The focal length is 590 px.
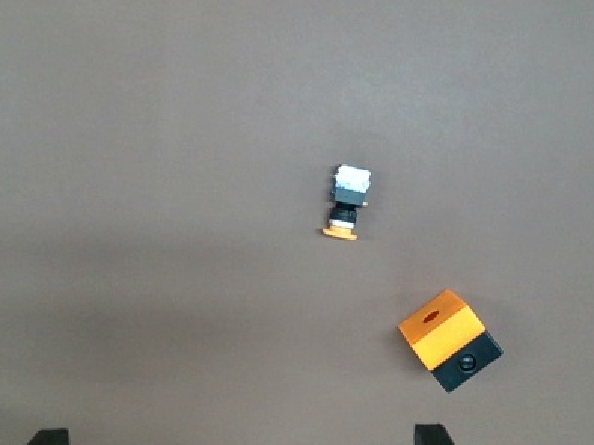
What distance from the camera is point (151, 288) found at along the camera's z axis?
653 millimetres

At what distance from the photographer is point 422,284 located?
2.158 feet

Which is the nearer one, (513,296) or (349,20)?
(349,20)

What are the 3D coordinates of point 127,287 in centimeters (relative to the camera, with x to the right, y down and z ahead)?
(-19.1, 7.3, 65.2)

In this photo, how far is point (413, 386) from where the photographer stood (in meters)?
0.67

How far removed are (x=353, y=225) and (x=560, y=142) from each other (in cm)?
24.4

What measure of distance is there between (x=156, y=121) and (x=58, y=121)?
10.8 centimetres

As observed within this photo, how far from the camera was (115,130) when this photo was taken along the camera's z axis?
2.069 ft

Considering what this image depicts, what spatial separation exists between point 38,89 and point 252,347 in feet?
1.21

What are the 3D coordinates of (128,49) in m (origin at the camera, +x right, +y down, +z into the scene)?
(-0.180, -0.186, 0.620)

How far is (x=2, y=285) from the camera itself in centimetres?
64.9

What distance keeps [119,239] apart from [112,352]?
0.13m

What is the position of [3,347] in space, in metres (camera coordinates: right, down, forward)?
(-0.337, 0.144, 0.657)

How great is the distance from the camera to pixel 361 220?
0.65 m

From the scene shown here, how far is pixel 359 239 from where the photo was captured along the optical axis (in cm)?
65.0

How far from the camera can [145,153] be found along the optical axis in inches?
24.97

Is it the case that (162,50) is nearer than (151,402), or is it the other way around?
(162,50)

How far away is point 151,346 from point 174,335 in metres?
0.03

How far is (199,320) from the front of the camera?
2.161 ft

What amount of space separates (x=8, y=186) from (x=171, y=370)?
0.28 m
